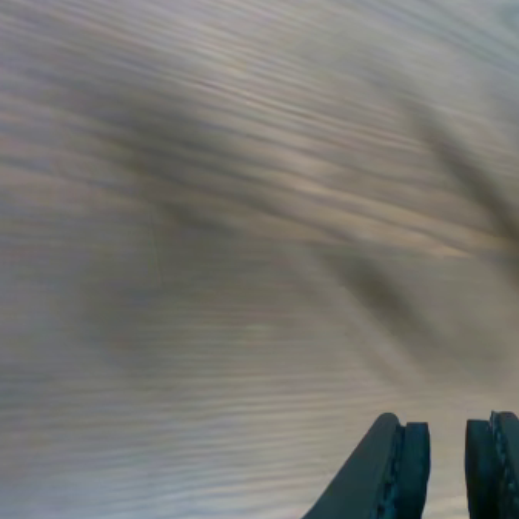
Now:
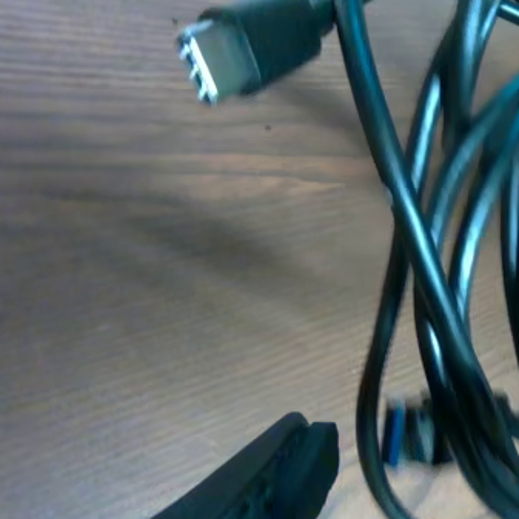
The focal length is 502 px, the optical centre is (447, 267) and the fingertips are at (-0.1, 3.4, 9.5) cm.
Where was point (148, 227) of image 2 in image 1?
[319, 251]
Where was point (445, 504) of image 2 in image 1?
out of view
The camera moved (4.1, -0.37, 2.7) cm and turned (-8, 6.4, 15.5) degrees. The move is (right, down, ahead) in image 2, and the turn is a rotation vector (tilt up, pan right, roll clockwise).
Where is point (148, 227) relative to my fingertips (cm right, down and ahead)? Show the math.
In image 1: (319, 251)
Lens distortion: small
Without the rotation = (319, 251) rotated by (8, -6.4, -15.5) degrees = (247, 223)
Shift in x = 247 − 148 = 99 px
Pixels from centre = 247 − 447 = -200 px
Depth = (focal length × move right − pixels from centre × move ahead) / shift = (502 × 4.1 − (-200) × 2.7) / 99 = (2058.2 − (-540)) / 99 = 2598.2 / 99 = 26.2 cm
Right of the camera ≈ -15.7 cm
Down from the camera ≈ -2.2 cm
Offset = (right, down, depth) − fingertips = (-15.7, -2.2, 26.2) − (-0.1, 3.4, 9.5) = (-15.6, -5.6, 16.7) cm
Between the fingers? no
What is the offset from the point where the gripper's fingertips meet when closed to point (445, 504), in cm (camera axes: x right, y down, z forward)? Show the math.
In image 1: out of view, so can't triangulate
Depth ≈ 31.1 cm
Right of the camera = (x − centre x) × depth / focal length = (445 − 447) × 31.1 / 502 = -0.1 cm
Down from the camera = (y − centre y) × depth / focal length = (504 − 267) × 31.1 / 502 = 14.7 cm
Offset = (right, down, depth) − fingertips = (-0.1, 14.7, 31.1) − (-0.1, 3.4, 9.5) = (0.0, 11.3, 21.6) cm
Between the fingers? no
